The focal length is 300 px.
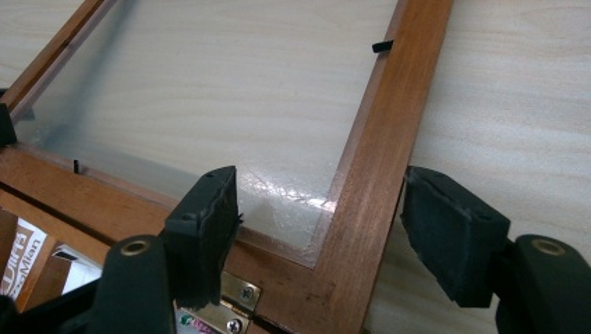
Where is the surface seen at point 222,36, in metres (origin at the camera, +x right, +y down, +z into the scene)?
(-0.048, -0.086, 0.199)

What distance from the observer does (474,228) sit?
6.4 centimetres

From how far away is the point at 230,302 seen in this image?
0.303ft

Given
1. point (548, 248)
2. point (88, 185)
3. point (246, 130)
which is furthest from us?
point (246, 130)

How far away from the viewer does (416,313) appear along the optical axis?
0.12 m

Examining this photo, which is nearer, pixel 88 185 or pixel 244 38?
pixel 88 185

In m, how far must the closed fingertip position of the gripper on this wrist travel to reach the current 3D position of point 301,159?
0.04

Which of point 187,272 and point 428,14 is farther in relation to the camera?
point 428,14

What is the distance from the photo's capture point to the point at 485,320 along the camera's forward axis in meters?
0.10

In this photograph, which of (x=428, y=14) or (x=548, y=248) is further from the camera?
(x=428, y=14)

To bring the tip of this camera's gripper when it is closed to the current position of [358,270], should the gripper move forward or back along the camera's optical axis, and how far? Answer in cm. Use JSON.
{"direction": "back", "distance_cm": 2.6}

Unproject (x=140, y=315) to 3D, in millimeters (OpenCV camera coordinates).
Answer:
(-25, 24, 48)

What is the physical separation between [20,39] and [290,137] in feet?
1.08

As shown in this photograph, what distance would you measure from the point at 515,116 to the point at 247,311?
0.422 ft

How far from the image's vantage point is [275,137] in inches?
6.40

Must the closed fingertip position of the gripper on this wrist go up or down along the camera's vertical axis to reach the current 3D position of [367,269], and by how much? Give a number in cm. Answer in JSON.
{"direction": "down", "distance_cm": 2.3}

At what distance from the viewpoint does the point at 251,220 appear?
6.05 inches

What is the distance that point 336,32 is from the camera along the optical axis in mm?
168

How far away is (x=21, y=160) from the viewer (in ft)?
0.52

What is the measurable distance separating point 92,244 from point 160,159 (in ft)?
0.26

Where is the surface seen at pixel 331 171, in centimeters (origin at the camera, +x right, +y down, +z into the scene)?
(1.7, 0.3, 14.7)

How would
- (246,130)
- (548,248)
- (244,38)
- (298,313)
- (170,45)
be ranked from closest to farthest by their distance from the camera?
(548,248), (298,313), (246,130), (244,38), (170,45)

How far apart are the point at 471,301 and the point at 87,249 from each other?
0.422 ft

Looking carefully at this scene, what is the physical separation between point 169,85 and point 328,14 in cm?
11.3

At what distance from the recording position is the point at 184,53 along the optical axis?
208 mm

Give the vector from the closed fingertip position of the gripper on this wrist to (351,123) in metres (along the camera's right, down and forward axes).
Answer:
(0.019, -0.028, 0.037)

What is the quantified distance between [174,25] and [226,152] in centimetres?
11.8
